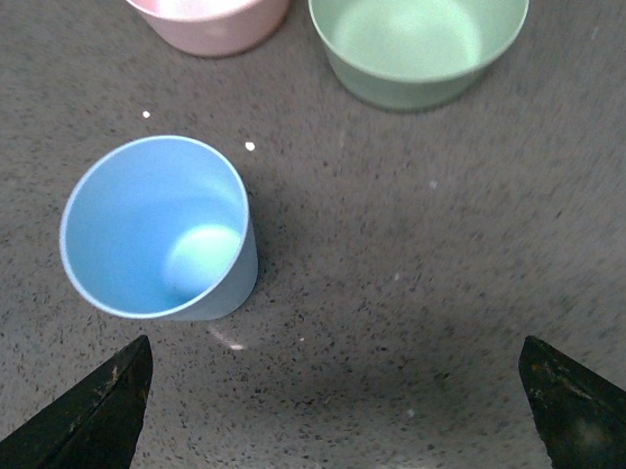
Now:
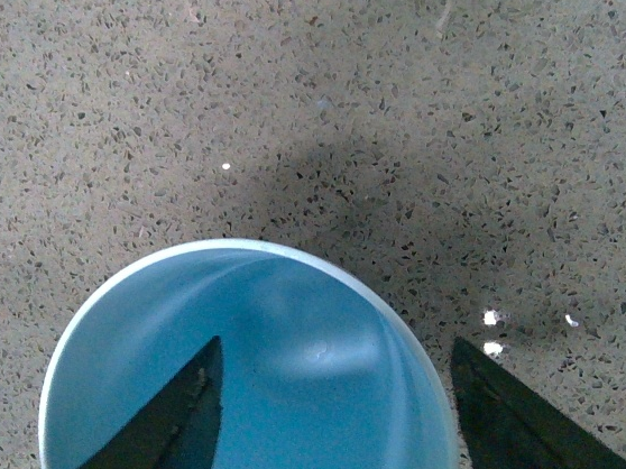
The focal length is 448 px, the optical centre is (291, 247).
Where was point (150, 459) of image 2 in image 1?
on the gripper
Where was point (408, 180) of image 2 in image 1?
[291, 191]
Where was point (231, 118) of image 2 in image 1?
hidden
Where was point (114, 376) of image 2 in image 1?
[103, 211]
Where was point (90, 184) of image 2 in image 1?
hidden
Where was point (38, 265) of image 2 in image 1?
[55, 208]
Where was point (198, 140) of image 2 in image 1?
hidden
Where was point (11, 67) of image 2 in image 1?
[80, 100]
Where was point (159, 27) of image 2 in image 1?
[173, 95]
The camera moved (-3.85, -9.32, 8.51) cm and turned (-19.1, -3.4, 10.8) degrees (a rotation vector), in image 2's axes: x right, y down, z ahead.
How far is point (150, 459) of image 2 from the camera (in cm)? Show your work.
Same point in image 1: it moves with the camera, so can't triangulate
Depth by eye ≈ 6.4 cm
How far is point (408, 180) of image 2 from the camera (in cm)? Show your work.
Same point in image 1: (291, 191)
Lens distortion: small
Without the rotation = (291, 191) rotated by (19.1, 3.4, -10.8) degrees = (292, 26)
Parallax in y = 26 − 180 = -154 px
Pixels from centre = 26 − 247 = -221 px
Depth = (focal length × move down − pixels from centre × move ahead) / parallax = (448 × (-9.32) − (-221) × 8.51) / (-154) = (-4175.36 − (-1880.71)) / (-154) = -2294.65 / (-154) = 14.9 cm
